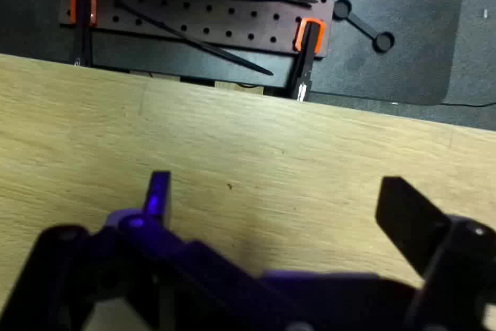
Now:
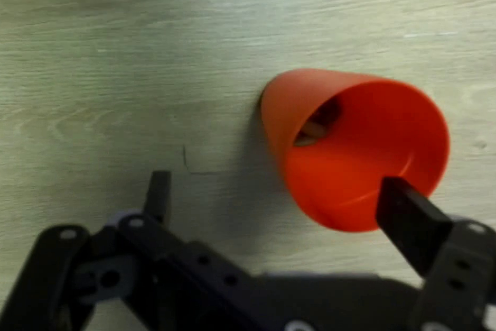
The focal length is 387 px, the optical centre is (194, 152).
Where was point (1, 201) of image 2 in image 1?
out of view
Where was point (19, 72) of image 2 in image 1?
out of view
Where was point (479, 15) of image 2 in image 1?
out of view
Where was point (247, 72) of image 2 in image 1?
out of view
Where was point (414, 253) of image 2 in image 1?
on the gripper
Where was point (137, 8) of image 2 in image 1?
out of view
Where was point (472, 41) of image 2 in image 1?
out of view
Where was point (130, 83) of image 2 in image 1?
out of view
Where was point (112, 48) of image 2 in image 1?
out of view
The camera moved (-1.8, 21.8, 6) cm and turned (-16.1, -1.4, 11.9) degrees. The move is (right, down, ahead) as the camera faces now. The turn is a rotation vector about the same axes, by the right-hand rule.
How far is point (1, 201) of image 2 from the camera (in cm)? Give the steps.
In image 1: out of view, so can't triangulate
Estimated depth: about 33.4 cm
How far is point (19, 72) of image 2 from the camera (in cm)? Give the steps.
In image 1: out of view, so can't triangulate
Estimated depth: about 29.8 cm
